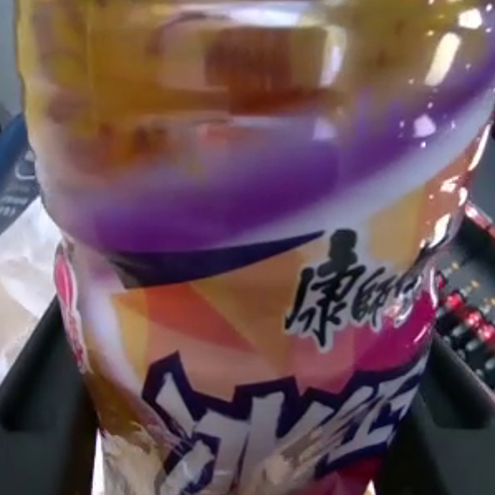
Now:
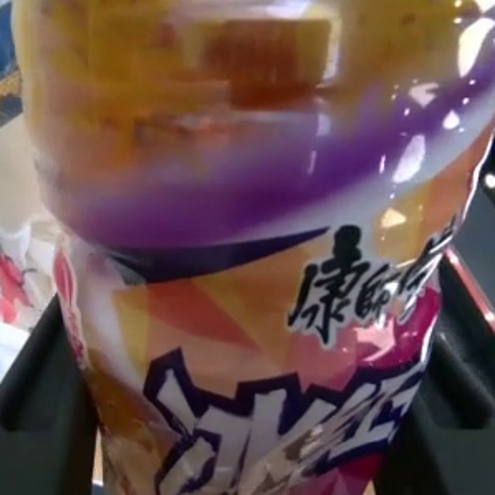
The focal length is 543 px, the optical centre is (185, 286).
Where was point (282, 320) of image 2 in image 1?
moved
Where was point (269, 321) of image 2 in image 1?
moved
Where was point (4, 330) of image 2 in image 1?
out of view
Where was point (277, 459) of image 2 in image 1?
moved
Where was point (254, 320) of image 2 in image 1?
moved
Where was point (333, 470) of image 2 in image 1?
on the gripper
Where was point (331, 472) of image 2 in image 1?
on the gripper
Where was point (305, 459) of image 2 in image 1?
on the gripper
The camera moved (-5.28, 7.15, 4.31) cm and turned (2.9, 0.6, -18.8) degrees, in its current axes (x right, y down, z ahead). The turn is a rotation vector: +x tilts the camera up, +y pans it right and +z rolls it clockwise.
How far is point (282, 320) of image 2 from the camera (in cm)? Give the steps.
In image 1: it moved, so can't triangulate
Depth by eye ≈ 6.7 cm
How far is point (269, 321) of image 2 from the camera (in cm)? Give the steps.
In image 1: it moved, so can't triangulate
Depth by eye ≈ 6.7 cm
